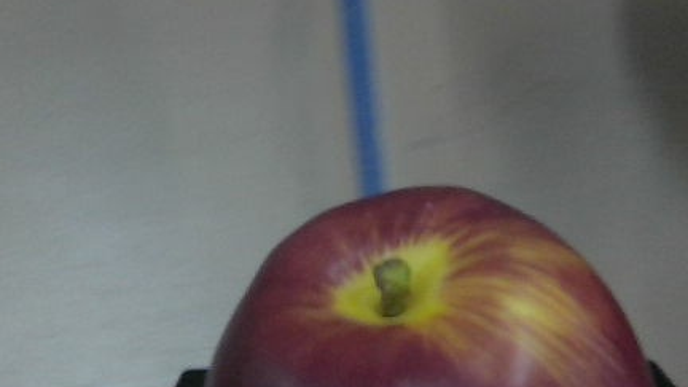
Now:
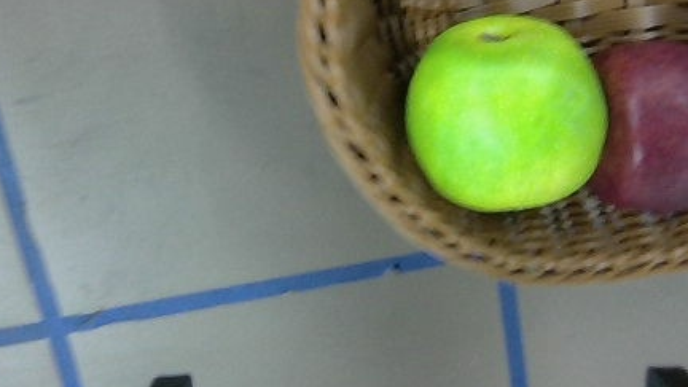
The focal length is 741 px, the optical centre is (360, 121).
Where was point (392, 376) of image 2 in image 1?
out of view
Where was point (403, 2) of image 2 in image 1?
out of view
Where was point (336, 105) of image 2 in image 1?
out of view
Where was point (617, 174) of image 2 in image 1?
out of view
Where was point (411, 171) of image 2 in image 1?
out of view
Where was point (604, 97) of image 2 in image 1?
out of view
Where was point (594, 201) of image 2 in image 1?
out of view
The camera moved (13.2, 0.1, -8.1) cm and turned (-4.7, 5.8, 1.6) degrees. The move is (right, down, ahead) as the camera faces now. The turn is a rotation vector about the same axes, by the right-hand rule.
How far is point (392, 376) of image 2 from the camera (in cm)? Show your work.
In image 1: out of view, so can't triangulate
Depth ≈ 40.6 cm
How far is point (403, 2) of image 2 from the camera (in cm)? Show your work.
In image 1: out of view, so can't triangulate
Depth ≈ 34.8 cm
